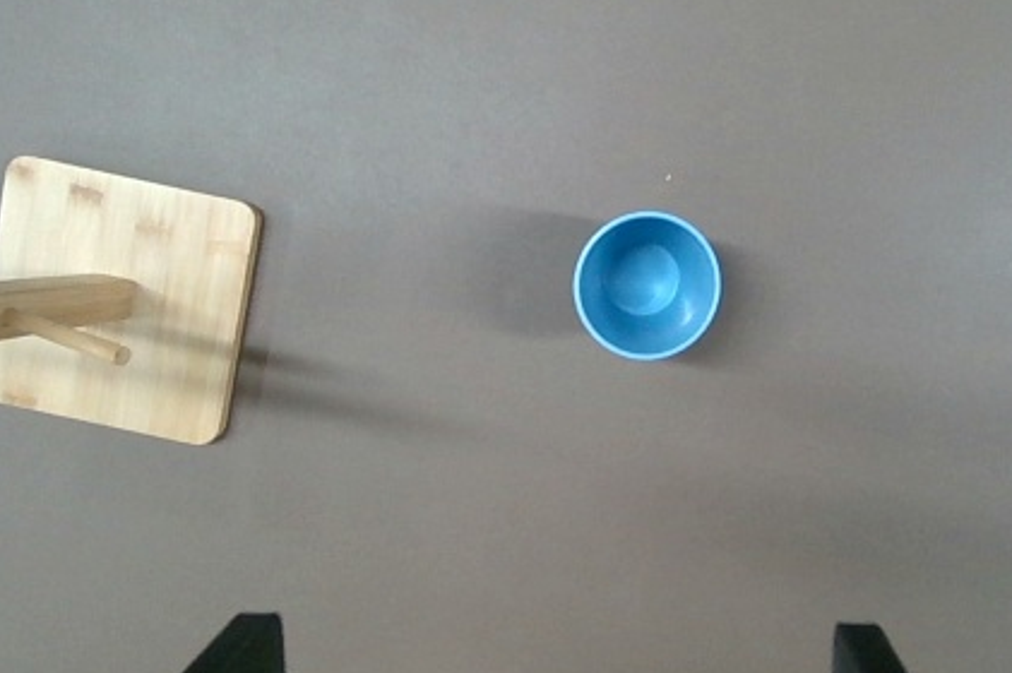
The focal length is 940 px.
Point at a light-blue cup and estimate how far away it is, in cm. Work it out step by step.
Location: (645, 277)
Endpoints: (647, 212), (647, 359)
Size in pixels = 359 − 212 = 147 px
True size ≈ 8.8 cm
Depth = focal length × true size ÷ size in pixels = 940 × 8.8 ÷ 147 = 56.3 cm
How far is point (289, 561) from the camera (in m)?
0.617
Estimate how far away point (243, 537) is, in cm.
61.6
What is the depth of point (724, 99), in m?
0.594
